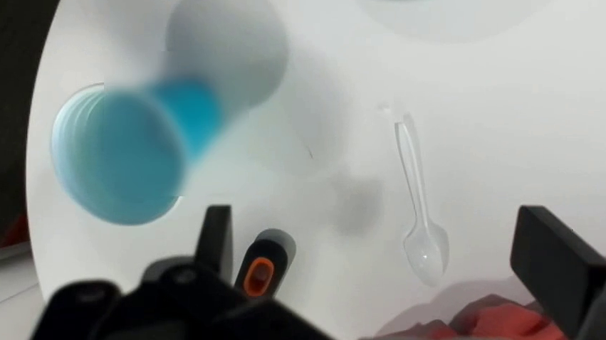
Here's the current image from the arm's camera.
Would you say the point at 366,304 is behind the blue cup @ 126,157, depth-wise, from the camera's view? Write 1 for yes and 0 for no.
1
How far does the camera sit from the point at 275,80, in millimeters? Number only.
411
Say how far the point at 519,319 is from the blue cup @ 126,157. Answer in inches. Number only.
12.7
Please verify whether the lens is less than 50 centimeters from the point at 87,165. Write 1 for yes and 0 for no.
1
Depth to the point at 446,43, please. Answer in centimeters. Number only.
38.5
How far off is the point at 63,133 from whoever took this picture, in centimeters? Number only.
31.7
